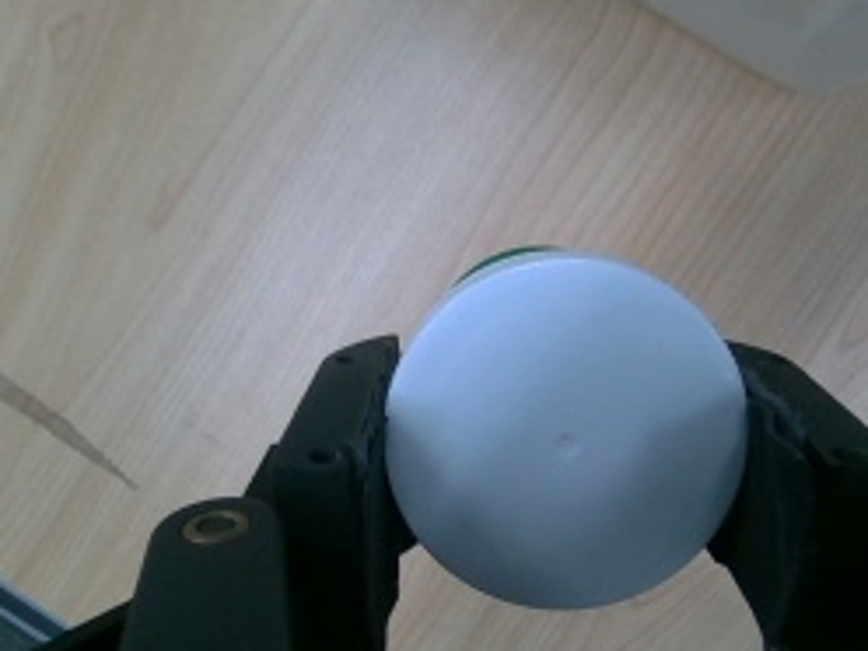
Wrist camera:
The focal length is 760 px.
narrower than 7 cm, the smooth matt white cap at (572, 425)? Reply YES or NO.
YES
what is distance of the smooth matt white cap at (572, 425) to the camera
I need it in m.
0.090 m
